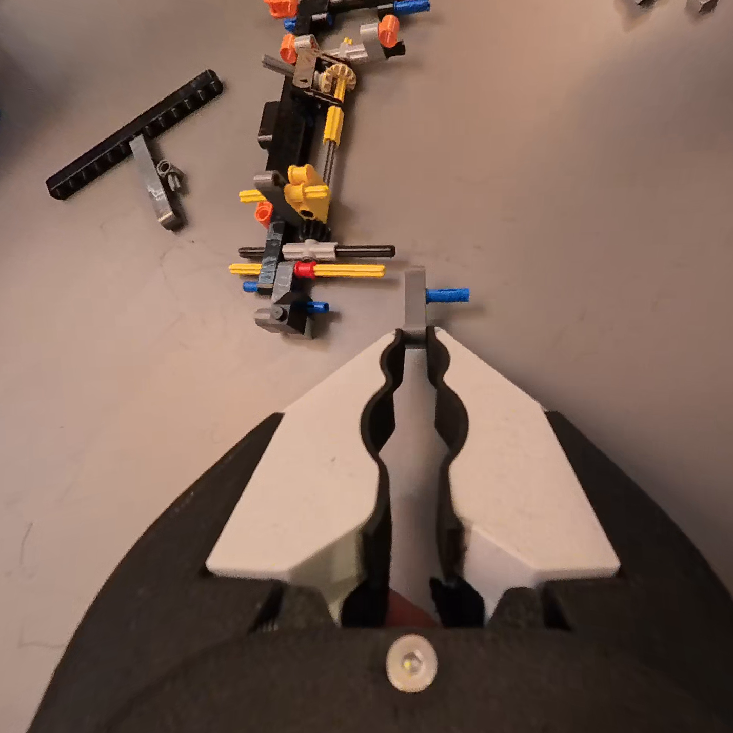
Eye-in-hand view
Q: From where this photo was taken, how far away is the spot at pixel (86,268)?
A: It's about 223 mm away.
Q: What distance separates the spot at pixel (273,474) from the camera?
A: Roughly 81 mm from the viewpoint.
Q: Of the spot at pixel (548,210) and the spot at pixel (489,15), which lies nearer to the camera?
A: The spot at pixel (548,210) is closer.
Q: Report the depth value at the spot at pixel (449,134).
A: I'd estimate 180 mm.
Q: What depth does the camera see the spot at pixel (464,273) at?
A: 164 mm or so.
